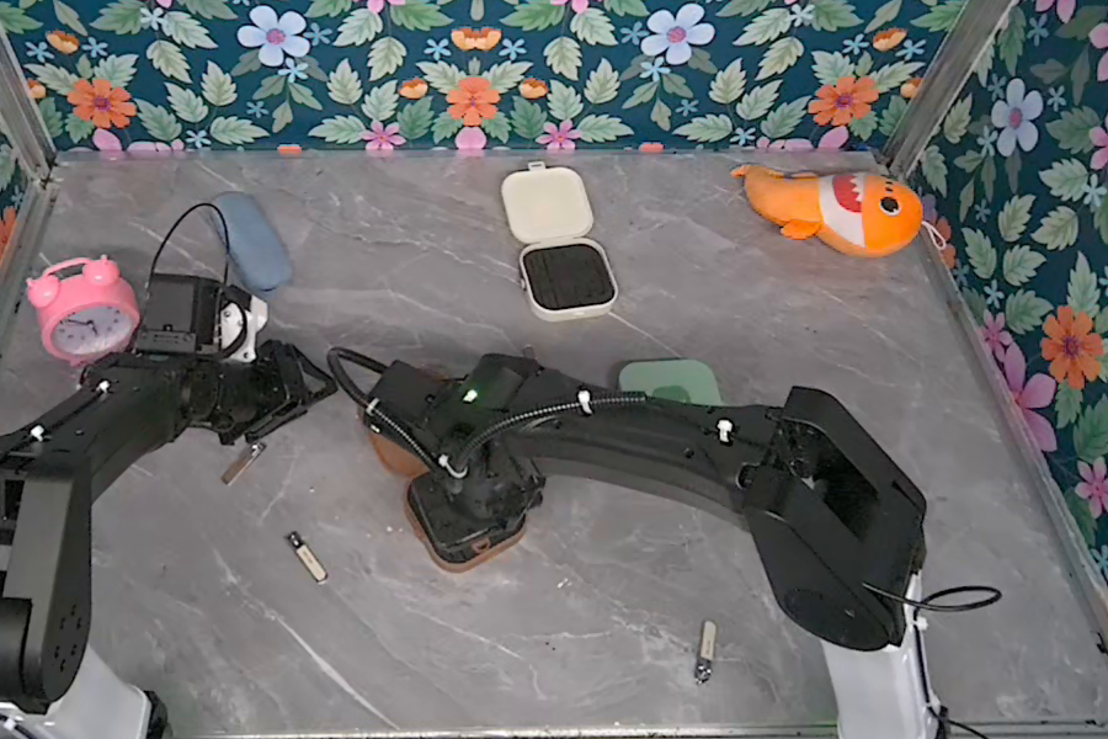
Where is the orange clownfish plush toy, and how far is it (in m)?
(853, 213), 1.065 m
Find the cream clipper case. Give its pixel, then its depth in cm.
(566, 274), 109.8 cm
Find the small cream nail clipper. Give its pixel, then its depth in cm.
(320, 570), 87.5 cm
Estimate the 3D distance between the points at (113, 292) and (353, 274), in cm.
28.2
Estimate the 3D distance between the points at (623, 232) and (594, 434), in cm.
60.2
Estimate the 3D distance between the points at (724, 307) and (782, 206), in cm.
15.7
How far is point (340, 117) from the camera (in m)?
1.22
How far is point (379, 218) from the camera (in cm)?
116.6
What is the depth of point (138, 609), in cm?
86.5
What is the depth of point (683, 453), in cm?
53.7
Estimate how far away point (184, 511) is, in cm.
92.9
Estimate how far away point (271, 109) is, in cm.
121.2
